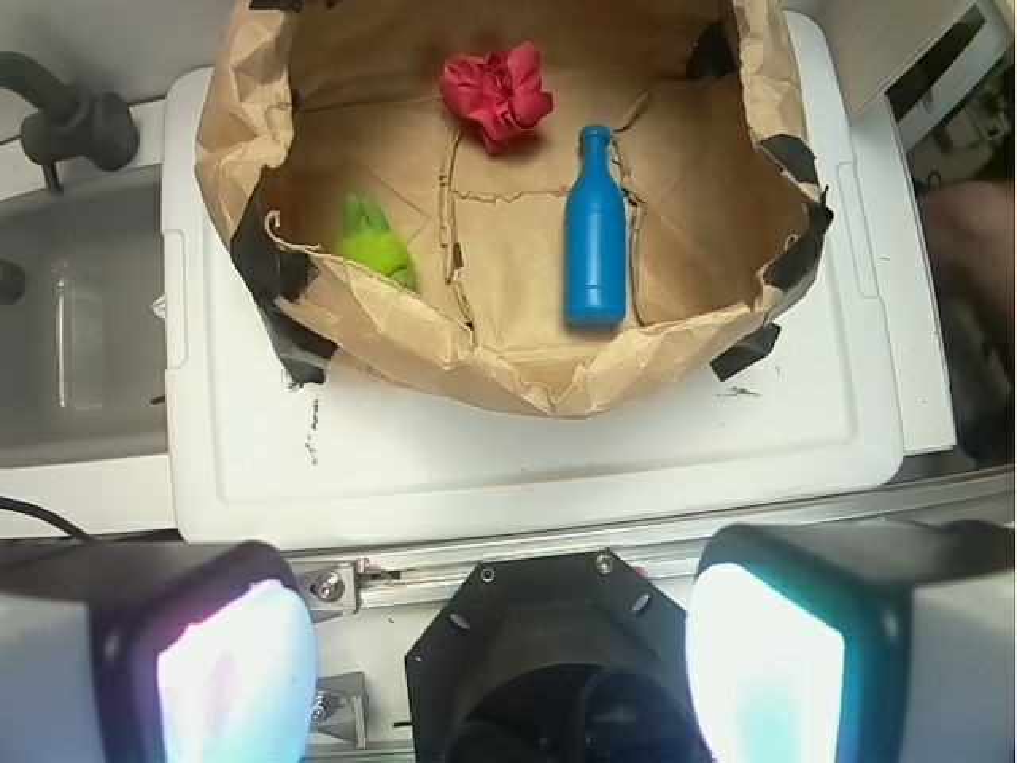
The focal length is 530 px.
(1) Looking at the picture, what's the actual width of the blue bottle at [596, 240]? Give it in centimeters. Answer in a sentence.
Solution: The physical width of the blue bottle at [596, 240] comes out to 3.2 cm.
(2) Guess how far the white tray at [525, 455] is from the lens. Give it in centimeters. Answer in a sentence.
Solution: The white tray at [525, 455] appears at a camera distance of 29.0 cm.
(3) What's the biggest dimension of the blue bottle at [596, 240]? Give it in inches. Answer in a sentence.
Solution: The longest side of the blue bottle at [596, 240] is approximately 4.5 in.
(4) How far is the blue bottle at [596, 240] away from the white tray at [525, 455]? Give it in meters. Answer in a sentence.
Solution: The white tray at [525, 455] lies at a distance from the blue bottle at [596, 240] of about 0.120 m.
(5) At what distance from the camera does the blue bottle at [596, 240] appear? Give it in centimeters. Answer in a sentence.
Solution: From the viewpoint of this photo, the blue bottle at [596, 240] is 27.1 cm away.
